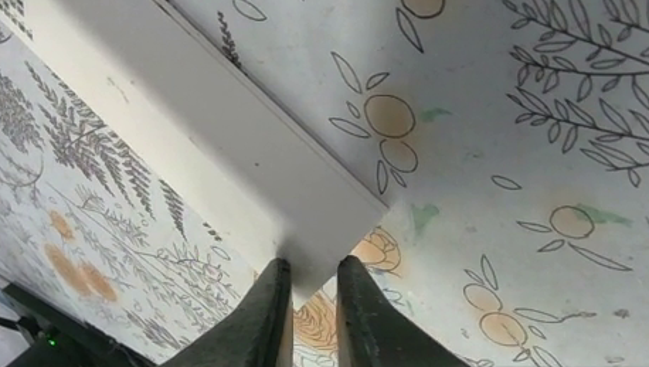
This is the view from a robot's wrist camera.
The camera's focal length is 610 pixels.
> Next: point (162,123) or point (352,2), which is closer to the camera?
point (352,2)
> Estimate depth: point (557,129). [m] Just the number.
0.110
> Which is closer: point (458,102), point (342,193)?
point (458,102)
> Please report the distance between the lens and point (354,163). [m] Just the number.
0.150
> Distance from camera to point (197,43): does it exceed 0.1 m?
yep
